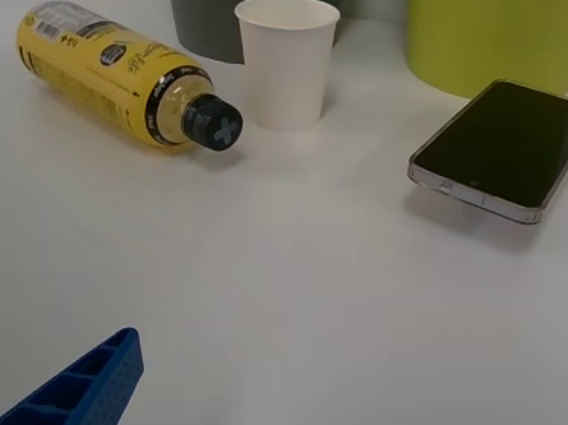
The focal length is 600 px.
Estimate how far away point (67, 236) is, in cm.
31.8
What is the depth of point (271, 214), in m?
0.349
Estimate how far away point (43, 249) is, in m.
0.307
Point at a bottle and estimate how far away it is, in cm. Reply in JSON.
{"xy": [116, 72], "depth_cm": 37.9}
